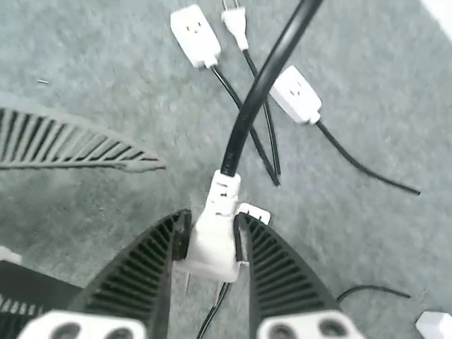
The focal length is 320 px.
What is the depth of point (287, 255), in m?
0.103
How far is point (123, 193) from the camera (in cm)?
28.0
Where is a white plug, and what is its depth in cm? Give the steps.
Position in the image: (292, 92)
Endpoints: (284, 110), (311, 87)
Span in the image = √((311 - 284)² + (110 - 87)²) = 35 px
Real span ≈ 3.5 cm
Distance from the camera = focal length × real span / span in the image = 320 × 3.5 / 35 = 32.0 cm
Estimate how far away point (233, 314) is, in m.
0.283
